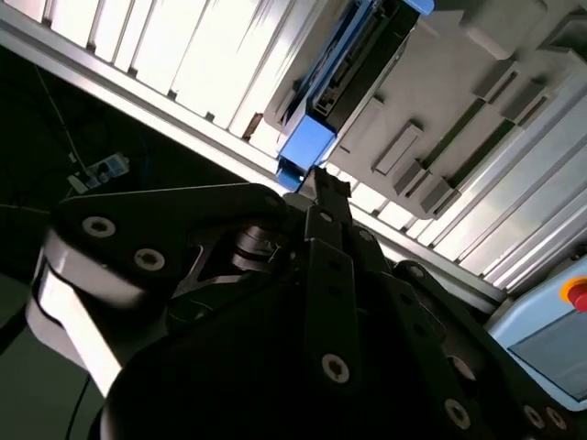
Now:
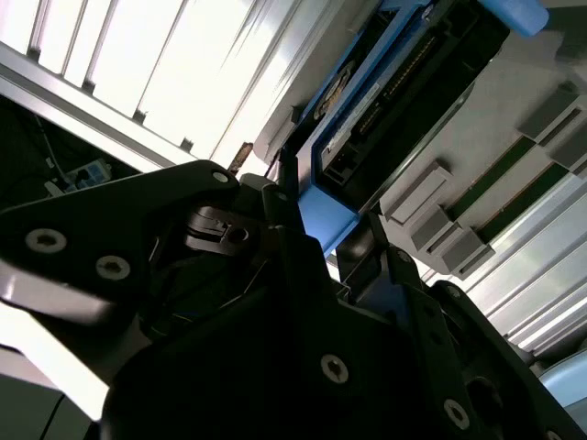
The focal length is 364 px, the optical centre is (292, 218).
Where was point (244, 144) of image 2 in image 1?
[255, 114]
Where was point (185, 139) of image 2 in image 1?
[209, 113]
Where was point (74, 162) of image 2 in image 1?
[95, 156]
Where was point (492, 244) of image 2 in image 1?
[458, 188]
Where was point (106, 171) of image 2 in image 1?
[125, 164]
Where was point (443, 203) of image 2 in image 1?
[418, 157]
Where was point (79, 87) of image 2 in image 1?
[125, 72]
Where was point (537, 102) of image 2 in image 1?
[487, 69]
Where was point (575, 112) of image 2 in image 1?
[513, 75]
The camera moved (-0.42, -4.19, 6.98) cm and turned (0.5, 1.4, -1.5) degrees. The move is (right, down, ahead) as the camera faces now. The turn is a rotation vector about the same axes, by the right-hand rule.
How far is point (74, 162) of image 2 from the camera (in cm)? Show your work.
Match in image 1: (95, 156)
Lens distortion: small
Corrected for the turn = (95, 156) rotated by (-0.5, -1.4, 1.5) degrees = (85, 153)
Disparity in x = 85 − 74 = 11 px
Pixels from centre = 85 − 292 = -207 px
Depth = (focal length × move right − pixels from centre × move ahead) / disparity = (364 × (-0.42) − (-207) × 6.98) / 11 = (-152.88 − (-1444.86)) / 11 = 1291.98 / 11 = 117.5 cm
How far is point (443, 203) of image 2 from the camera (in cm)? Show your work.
Match in image 1: (418, 157)
Lens distortion: small
Corrected for the turn = (418, 157) rotated by (-0.5, -1.4, 1.5) degrees = (409, 164)
Disparity in y = 164 − 203 = -39 px
Pixels from centre = 164 − 218 = -54 px
Depth = (focal length × move down − pixels from centre × move ahead) / disparity = (364 × (-4.19) − (-54) × 6.98) / (-39) = (-1525.16 − (-376.92)) / (-39) = -1148.24 / (-39) = 29.4 cm
